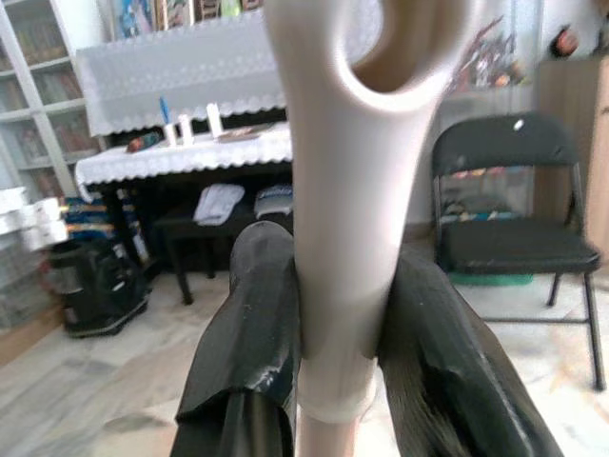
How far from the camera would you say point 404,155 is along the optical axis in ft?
0.206

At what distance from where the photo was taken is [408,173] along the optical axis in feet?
0.217

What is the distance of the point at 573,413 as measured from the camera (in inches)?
38.90

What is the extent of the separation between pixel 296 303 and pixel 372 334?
0.020 m

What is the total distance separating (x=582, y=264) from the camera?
94.1cm

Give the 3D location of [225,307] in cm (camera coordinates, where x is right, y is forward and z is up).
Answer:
(-1.6, 7.6, -1.6)

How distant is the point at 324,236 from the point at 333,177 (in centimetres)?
1.1

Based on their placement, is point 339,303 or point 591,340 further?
point 591,340

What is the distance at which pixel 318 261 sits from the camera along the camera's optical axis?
71 mm

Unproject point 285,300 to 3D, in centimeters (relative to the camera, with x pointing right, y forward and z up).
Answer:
(-0.4, 7.2, -1.4)

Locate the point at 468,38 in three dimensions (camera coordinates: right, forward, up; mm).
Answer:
(26, 61, 30)

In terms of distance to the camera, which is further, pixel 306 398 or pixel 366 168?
pixel 306 398

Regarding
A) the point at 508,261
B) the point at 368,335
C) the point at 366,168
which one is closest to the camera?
the point at 366,168

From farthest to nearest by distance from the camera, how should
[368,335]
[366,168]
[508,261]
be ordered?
1. [508,261]
2. [368,335]
3. [366,168]

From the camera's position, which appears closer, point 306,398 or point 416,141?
point 416,141

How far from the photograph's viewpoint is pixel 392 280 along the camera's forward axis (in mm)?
80

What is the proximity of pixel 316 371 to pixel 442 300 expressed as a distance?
37mm

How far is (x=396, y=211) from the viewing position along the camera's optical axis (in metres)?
0.068

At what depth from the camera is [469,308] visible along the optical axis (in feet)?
0.235

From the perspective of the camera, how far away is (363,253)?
0.069 meters

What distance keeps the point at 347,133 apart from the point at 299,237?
0.024 metres
